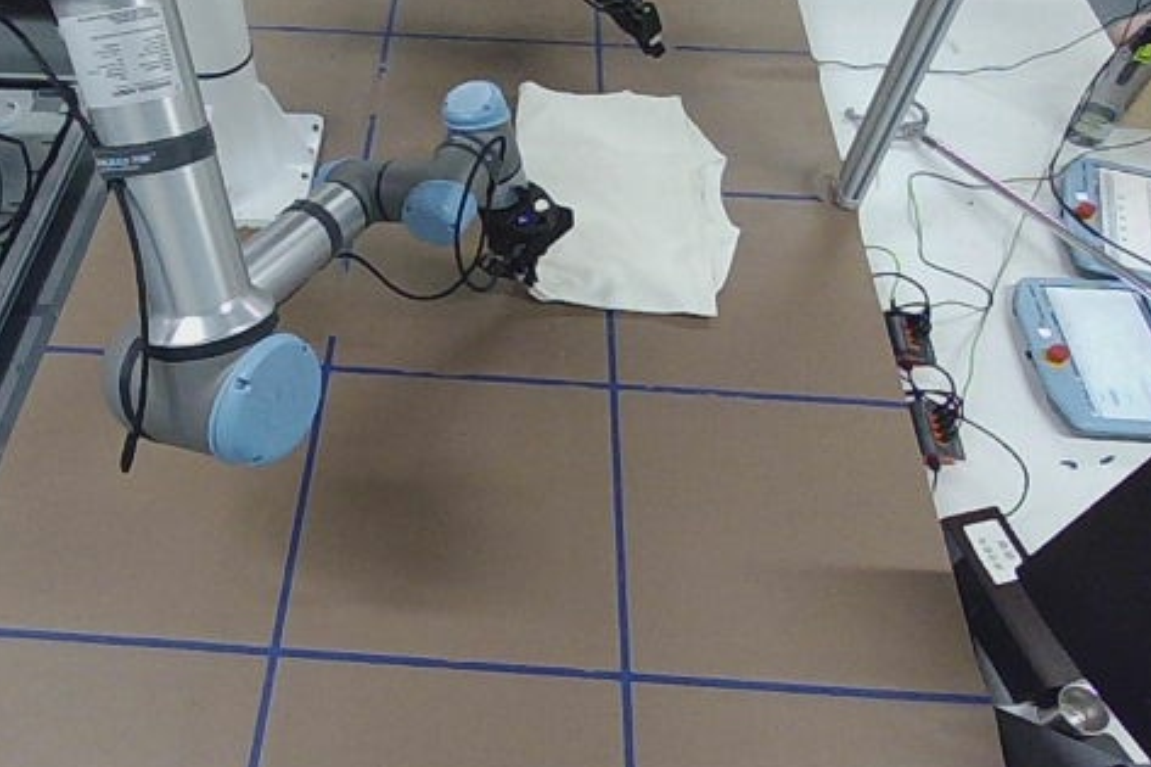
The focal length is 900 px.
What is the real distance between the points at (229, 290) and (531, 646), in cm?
55.1
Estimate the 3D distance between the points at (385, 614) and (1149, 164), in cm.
167.1
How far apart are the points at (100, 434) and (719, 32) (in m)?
1.351
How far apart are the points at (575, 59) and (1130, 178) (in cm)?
105.6
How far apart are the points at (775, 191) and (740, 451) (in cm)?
52.7
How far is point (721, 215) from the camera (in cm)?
143.9
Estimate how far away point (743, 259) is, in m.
1.386
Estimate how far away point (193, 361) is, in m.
0.724
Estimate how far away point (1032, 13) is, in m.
1.962
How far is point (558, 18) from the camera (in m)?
1.766
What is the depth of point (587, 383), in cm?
124.7
